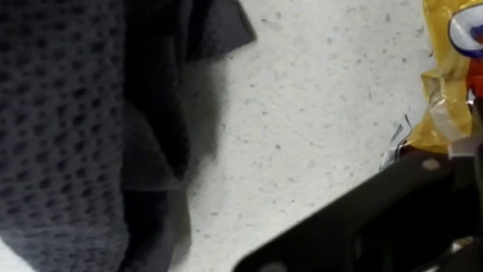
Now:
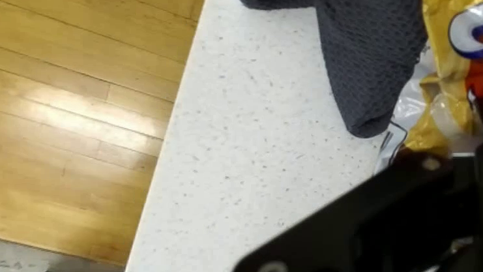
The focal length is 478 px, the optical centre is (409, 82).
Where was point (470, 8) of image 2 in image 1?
moved
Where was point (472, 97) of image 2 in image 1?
moved
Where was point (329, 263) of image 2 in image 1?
on the gripper
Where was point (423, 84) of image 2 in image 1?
moved
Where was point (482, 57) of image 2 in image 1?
moved
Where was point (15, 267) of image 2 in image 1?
out of view
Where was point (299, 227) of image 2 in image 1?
on the gripper
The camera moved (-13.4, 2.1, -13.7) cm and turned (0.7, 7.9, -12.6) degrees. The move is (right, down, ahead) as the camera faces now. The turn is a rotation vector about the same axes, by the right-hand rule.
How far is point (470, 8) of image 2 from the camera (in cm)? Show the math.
Match in image 1: it moved, so can't triangulate
Depth by eye: about 14.9 cm
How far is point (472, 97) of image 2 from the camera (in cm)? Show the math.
Match in image 1: it moved, so can't triangulate
Depth by eye: about 15.8 cm
